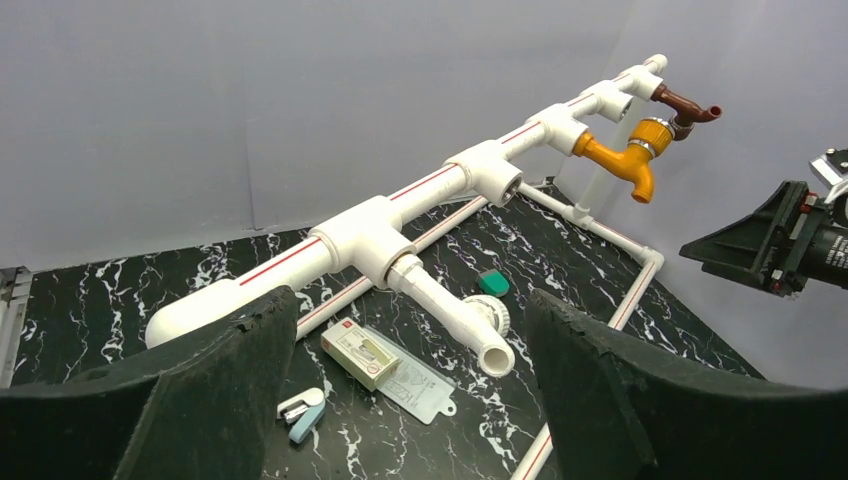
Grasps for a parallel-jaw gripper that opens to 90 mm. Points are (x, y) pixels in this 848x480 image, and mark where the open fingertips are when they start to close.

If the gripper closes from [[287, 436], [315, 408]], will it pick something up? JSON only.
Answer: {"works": false, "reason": "too_narrow"}

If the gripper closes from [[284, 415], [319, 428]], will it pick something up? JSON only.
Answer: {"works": true}

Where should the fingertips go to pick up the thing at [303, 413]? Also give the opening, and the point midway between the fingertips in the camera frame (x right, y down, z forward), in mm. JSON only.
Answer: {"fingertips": [[284, 404], [322, 428]], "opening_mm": 62, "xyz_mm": [-151, 230, 575]}

